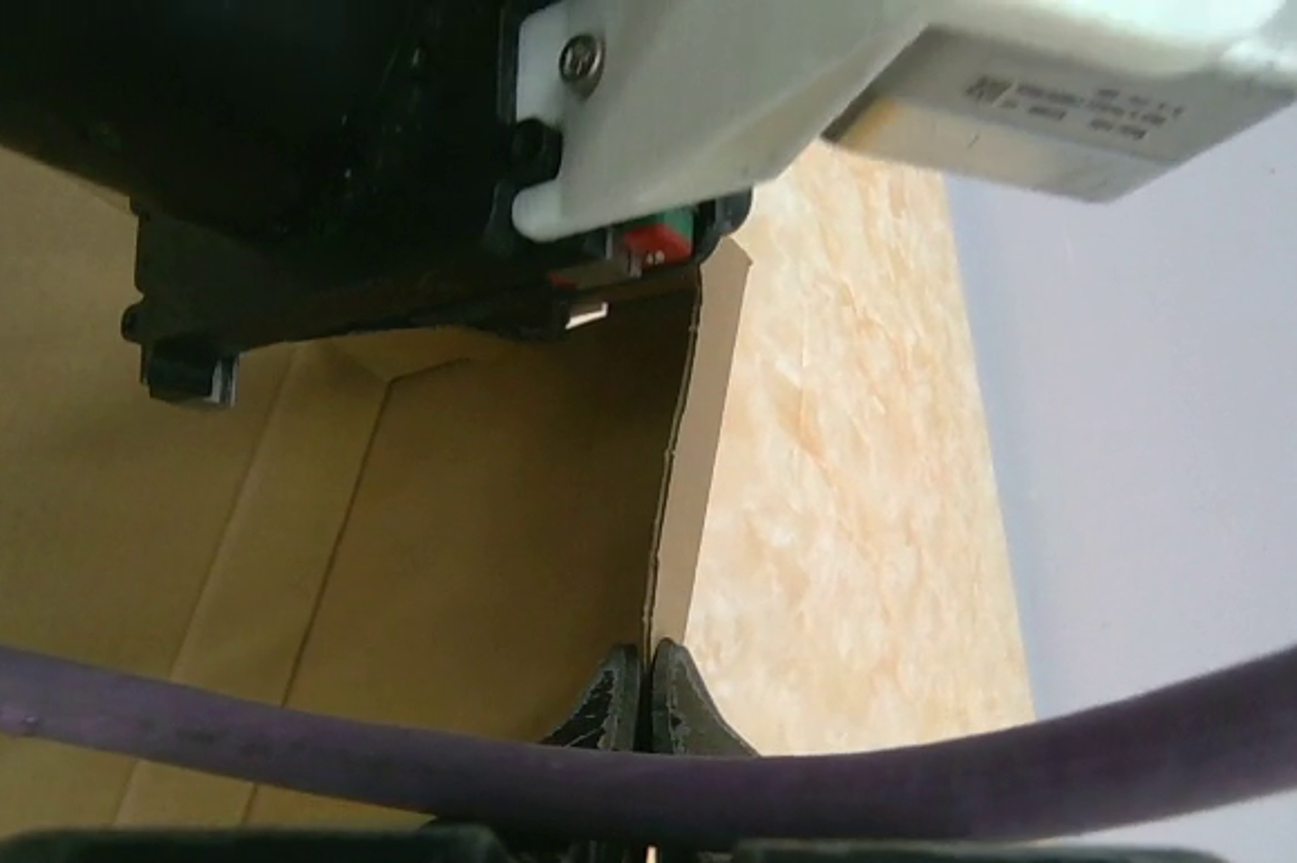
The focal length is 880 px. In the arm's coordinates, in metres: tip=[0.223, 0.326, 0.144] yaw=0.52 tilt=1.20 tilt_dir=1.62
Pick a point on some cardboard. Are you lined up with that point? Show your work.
Cardboard: pixel (423, 524)
Where the gripper would land, going straight down: (274, 650)
Offset right in the image ~ 0.015 m
Offset up in the image ~ 0.032 m
Image right, in the arm's axes = (cos(yaw), sin(yaw)) = (cos(0.52), sin(0.52)) = (0.868, 0.497)
Image up, in the arm's axes = (-sin(yaw), cos(yaw)) = (-0.497, 0.868)
Move = offset right * image right + offset up * image up = 0.015 * (0.868, 0.497) + 0.032 * (-0.497, 0.868) = (-0.003, 0.035) m
Target = tip + move = (0.223, 0.326) + (-0.003, 0.035) = (0.220, 0.361) m
Distance to move = sqrt((-0.003)**2 + 0.035**2) = 0.035 m
Lined up (within 0.02 m)? 0.035 >= 0.02, so no
